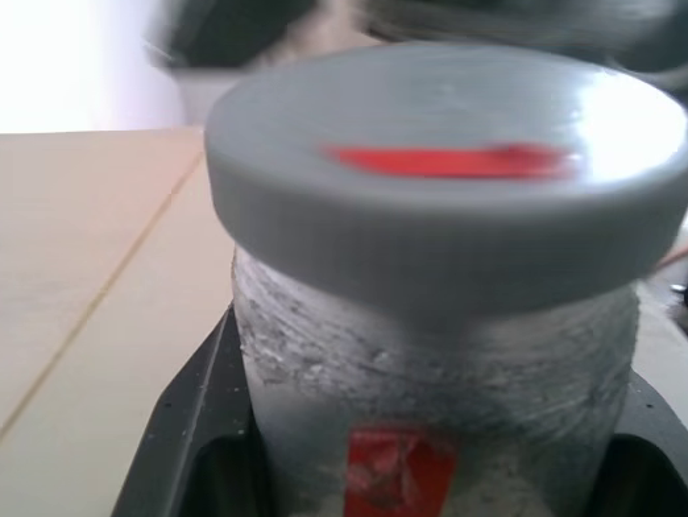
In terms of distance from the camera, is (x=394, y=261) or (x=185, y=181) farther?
(x=185, y=181)

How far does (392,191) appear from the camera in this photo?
0.05 m

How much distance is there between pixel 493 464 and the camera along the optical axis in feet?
0.18

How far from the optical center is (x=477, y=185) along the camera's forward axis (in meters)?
0.05

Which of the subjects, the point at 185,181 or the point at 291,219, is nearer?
the point at 291,219

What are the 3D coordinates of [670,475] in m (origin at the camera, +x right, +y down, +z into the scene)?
(0.037, 0.025, 0.058)

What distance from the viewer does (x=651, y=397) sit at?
6.7cm

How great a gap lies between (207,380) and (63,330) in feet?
1.08

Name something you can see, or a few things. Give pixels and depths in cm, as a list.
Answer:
- jar [439,377]: 5.4 cm

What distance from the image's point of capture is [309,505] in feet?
0.20

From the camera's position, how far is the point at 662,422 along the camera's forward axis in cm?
6.3

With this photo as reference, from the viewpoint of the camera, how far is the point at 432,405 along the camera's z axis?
5.4 centimetres

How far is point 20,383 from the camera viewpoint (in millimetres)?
305

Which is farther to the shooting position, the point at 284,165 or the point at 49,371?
the point at 49,371

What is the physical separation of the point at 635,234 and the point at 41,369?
0.35 metres

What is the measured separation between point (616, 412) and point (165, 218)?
467mm

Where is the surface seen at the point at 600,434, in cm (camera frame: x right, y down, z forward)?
(2.9, 2.0, 5.9)

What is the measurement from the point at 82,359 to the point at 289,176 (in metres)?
0.32
